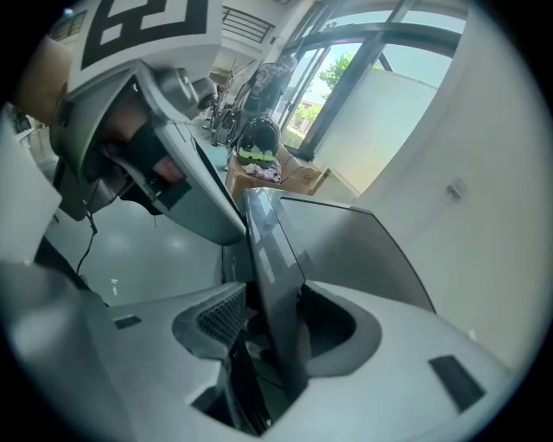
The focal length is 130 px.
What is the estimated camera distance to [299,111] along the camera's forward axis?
158.4cm

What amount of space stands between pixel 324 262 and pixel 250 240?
0.089 m

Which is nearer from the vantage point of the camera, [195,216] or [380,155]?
[195,216]

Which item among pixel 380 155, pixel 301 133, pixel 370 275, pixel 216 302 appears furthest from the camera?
pixel 301 133

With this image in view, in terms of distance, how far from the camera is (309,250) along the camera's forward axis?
145 millimetres

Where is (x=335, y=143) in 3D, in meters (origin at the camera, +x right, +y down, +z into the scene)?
(0.623, -0.772, 1.178)

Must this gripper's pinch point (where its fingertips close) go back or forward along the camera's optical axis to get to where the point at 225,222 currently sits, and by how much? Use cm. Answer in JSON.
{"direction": "back", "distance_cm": 2.0}

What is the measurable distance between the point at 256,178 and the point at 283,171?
0.900 feet

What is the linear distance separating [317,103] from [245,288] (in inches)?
79.36

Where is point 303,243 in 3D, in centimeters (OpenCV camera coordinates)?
(3.3, 3.1, 14.8)

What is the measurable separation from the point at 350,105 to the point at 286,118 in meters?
1.046

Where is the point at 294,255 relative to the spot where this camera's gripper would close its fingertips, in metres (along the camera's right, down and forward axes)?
(0.026, -0.014, 0.022)

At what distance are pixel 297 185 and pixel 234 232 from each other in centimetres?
109.6

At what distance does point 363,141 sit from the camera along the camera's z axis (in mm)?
939

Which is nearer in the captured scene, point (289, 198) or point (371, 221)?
point (289, 198)

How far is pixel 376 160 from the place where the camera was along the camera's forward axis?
86.7cm

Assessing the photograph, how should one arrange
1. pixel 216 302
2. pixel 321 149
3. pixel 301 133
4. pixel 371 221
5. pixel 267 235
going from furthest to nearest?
pixel 301 133 → pixel 321 149 → pixel 371 221 → pixel 267 235 → pixel 216 302

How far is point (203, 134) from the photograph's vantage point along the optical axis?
7.703 ft

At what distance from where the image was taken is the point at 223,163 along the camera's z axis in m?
1.853

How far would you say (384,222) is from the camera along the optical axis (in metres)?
0.612

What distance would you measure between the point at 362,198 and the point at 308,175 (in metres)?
0.517

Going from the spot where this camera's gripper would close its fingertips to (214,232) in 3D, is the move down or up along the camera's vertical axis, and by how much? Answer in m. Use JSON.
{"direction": "up", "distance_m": 0.042}

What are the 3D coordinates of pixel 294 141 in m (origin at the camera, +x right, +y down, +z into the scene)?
(0.270, -1.129, 1.743)

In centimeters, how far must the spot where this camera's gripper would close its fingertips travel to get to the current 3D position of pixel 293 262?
3.0

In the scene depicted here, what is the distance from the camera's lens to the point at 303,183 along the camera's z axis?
1.134m

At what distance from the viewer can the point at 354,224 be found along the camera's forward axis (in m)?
0.261
